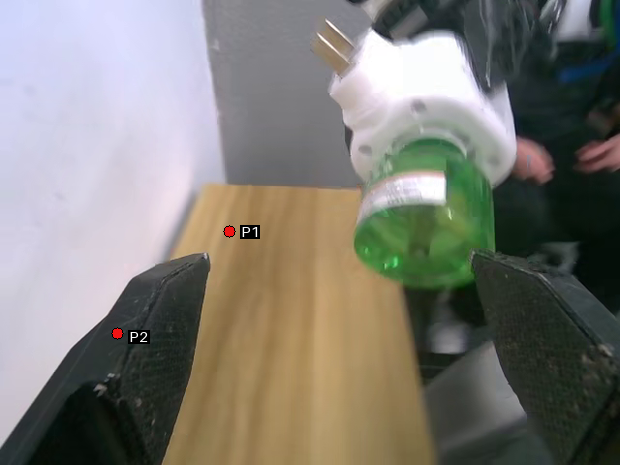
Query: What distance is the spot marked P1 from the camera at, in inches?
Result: 21.0
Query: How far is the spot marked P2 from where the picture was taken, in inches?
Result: 2.5
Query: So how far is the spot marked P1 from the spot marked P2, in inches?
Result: 18.8
